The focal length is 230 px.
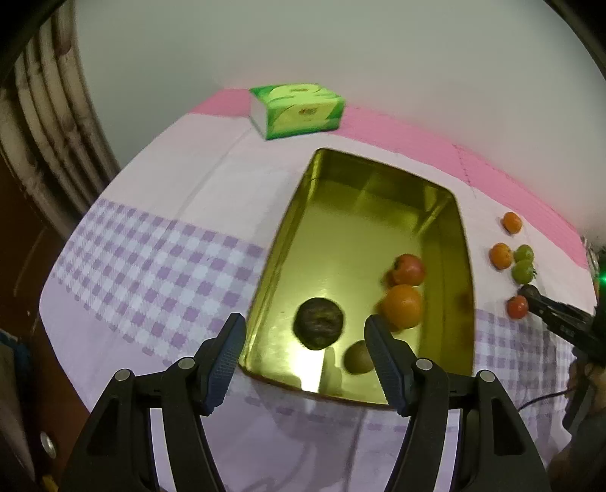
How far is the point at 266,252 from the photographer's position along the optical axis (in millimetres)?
218

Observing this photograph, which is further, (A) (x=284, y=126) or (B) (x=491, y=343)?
(A) (x=284, y=126)

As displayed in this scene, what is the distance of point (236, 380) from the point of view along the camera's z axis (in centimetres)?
16.0

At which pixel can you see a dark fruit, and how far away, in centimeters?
[319, 323], 16.4 centimeters

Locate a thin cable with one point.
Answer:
(545,396)

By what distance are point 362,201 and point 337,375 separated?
0.192m

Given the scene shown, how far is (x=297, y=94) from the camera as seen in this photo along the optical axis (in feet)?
0.953

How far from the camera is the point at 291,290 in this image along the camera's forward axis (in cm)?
20.1

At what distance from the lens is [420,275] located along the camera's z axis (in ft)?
0.643

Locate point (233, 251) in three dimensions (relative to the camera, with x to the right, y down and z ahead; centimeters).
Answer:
(-6.7, -0.5, 21.5)

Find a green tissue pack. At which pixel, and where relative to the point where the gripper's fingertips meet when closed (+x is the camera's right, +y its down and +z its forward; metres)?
(297, 110), offset (-0.009, -0.248, 0.162)

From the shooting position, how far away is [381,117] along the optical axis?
407 millimetres

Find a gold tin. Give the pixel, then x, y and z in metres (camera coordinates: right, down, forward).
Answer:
(445,236), at (0.166, -0.023, 0.238)

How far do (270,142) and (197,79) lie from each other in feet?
1.210

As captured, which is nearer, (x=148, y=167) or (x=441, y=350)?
(x=441, y=350)

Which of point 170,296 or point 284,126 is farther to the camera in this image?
point 284,126

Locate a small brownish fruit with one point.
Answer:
(358, 358)

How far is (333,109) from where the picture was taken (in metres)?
0.315

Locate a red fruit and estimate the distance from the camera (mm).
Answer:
(408, 270), 196 mm

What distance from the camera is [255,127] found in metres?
0.337

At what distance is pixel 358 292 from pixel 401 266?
0.151ft

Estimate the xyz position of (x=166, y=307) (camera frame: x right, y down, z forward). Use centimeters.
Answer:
(-12.4, 4.6, 18.0)

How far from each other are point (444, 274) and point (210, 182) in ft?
0.964
